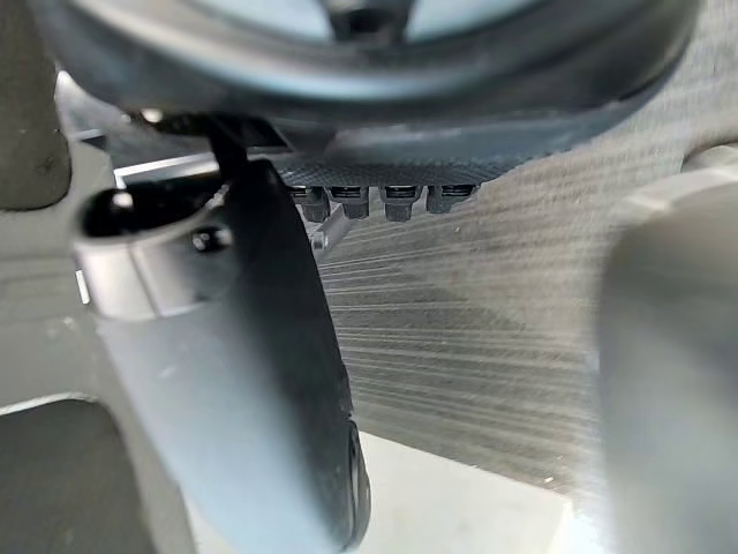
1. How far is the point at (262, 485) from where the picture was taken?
Depth: 6.1 centimetres.
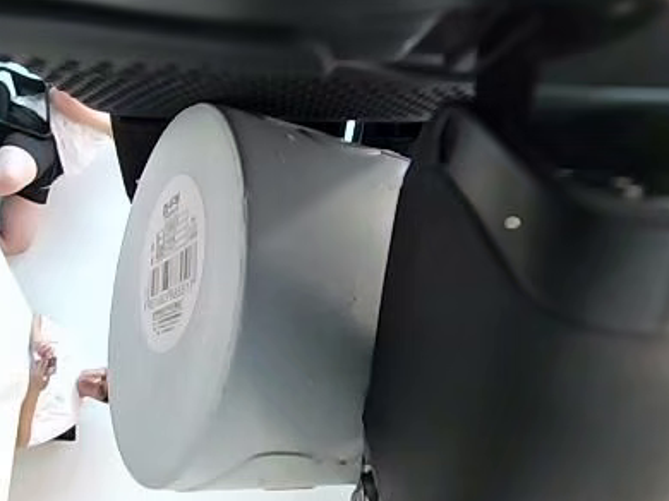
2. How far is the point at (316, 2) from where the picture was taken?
Depth: 4.6 centimetres.
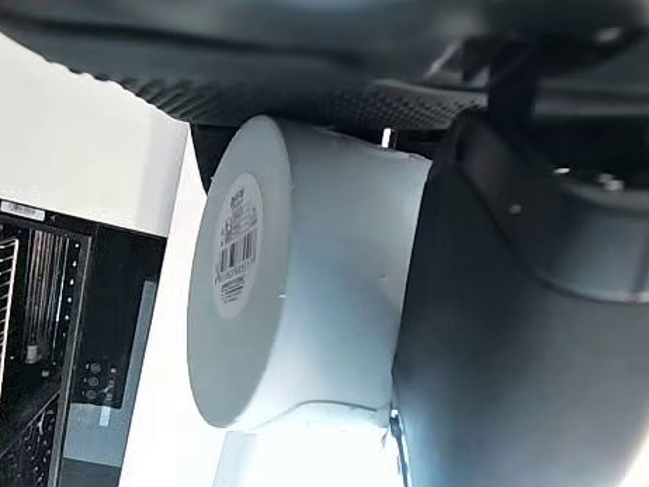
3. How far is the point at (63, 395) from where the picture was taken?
Depth: 68.1 centimetres.
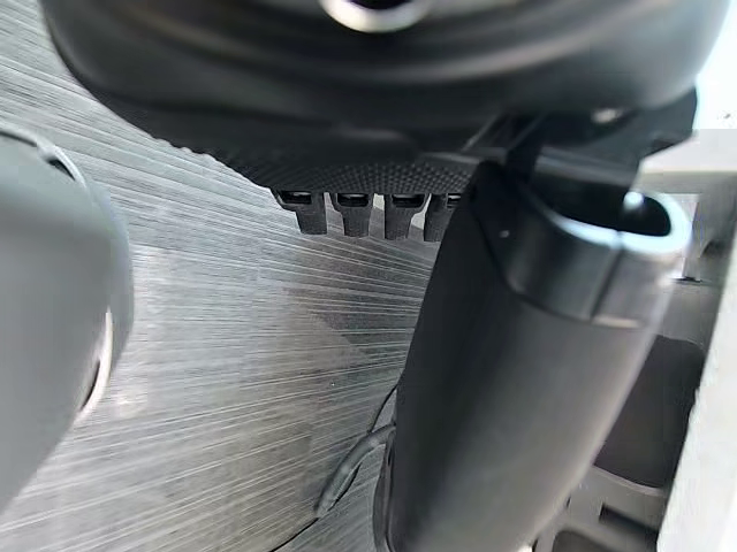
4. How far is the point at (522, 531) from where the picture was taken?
Depth: 5.6 centimetres.
